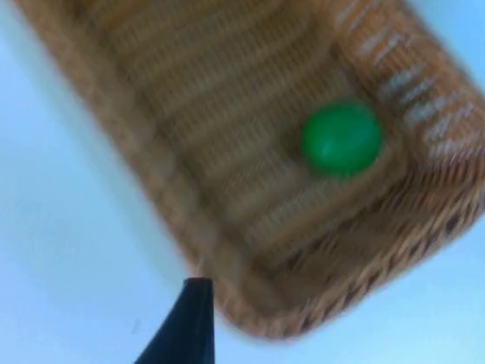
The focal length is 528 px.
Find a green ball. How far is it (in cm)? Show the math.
Location: (343, 139)
Opposite edges: (305, 159), (377, 119)
Size in pixels = √((377 − 305)² + (159 − 119)²) = 82 px
Physical size ≈ 5.2 cm
Distance from the camera = focal length × physical size ÷ size in pixels = 528 × 5.2 ÷ 82 = 33.5 cm
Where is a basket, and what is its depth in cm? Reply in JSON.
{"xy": [149, 174], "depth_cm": 27.4}
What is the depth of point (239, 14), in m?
0.352
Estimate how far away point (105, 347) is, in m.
0.319
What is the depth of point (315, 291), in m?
0.271
